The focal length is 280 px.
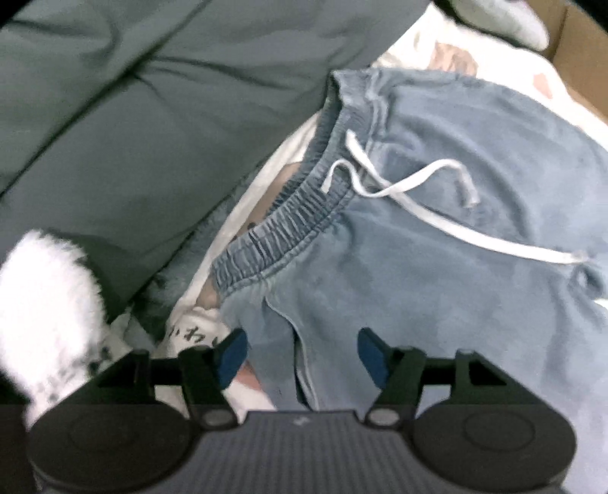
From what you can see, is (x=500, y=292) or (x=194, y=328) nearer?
(x=500, y=292)

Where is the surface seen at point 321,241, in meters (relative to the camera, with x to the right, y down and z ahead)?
(0.017, -0.022, 0.265)

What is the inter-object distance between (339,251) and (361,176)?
8.2 centimetres

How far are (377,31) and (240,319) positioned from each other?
15.90 inches

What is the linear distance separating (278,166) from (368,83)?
0.533 ft

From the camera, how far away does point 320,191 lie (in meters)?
0.269

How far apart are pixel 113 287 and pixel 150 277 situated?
0.053 meters

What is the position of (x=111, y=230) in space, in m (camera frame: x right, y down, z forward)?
(-0.183, -0.034, 0.220)

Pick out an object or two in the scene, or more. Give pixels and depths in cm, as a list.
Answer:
- elastic waistband [296, 212]: 26.4 cm
- white drawstring [418, 212]: 25.1 cm

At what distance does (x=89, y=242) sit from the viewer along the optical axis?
0.677ft

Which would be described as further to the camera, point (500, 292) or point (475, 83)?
point (475, 83)

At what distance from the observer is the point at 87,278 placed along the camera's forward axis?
0.543 feet

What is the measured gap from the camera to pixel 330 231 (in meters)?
0.267

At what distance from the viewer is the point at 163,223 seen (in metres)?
0.265

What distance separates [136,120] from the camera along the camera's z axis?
0.652 feet

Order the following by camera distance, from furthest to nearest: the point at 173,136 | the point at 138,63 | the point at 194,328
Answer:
the point at 194,328 → the point at 173,136 → the point at 138,63

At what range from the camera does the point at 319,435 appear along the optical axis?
2.09 inches

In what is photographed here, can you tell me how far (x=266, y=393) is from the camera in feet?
0.761
